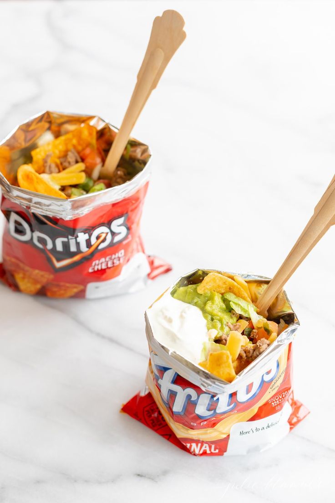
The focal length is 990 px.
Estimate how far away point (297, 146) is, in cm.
99.8
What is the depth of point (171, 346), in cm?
64.3
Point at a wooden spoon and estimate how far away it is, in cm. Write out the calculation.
Position in the image: (147, 78)
Edge pixels: (105, 177), (176, 12)
Size in the image = sqrt((176 - 105)**2 + (177 - 12)**2) = 180 px
Actual size ~ 13.4 cm
Depth = focal length * actual size / size in the image = 990 * 13.4 / 180 = 73.7 cm
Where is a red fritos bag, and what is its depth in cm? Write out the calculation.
Position in the image: (218, 399)
Edge pixels: (123, 411), (291, 381)
Size in the image = sqrt((291 - 123)**2 + (411 - 381)**2) = 171 px
Actual size ~ 11.6 cm
Depth = focal length * actual size / size in the image = 990 * 11.6 / 171 = 67.2 cm
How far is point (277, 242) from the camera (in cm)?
87.1
